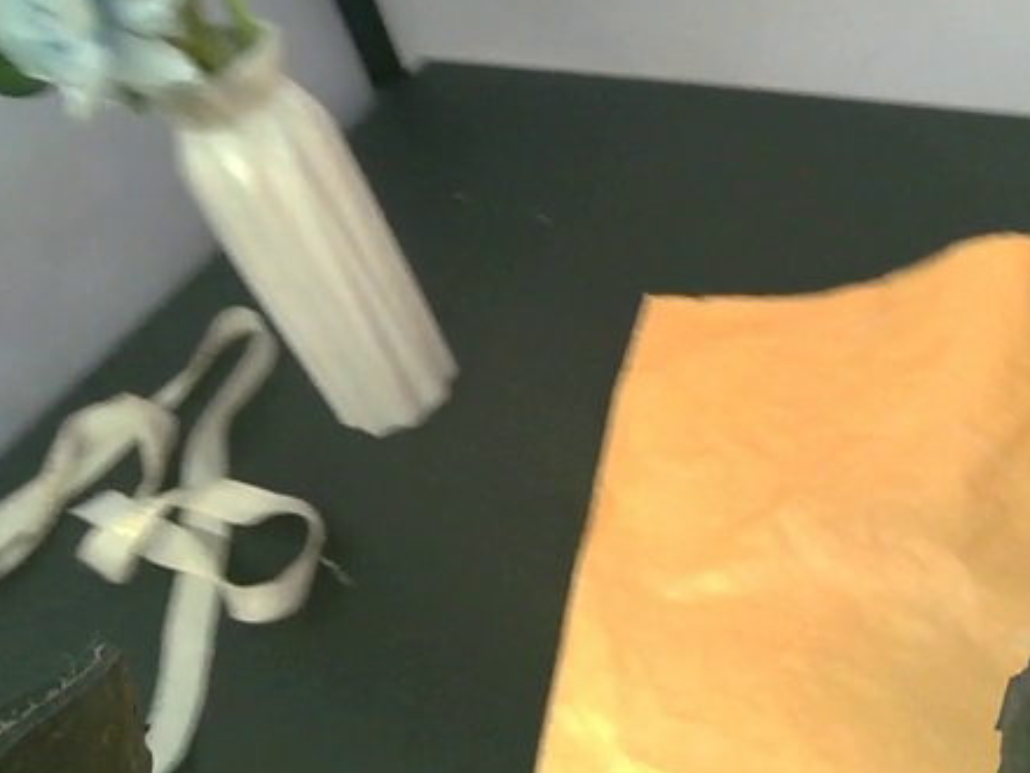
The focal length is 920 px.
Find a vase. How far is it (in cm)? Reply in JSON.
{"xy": [265, 162], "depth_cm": 43.4}
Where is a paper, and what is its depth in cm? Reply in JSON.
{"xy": [900, 486], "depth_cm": 42.6}
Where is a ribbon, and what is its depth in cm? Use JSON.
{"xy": [176, 528], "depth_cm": 54.5}
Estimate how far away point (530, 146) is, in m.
0.746
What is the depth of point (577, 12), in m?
0.762
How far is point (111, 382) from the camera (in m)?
0.685
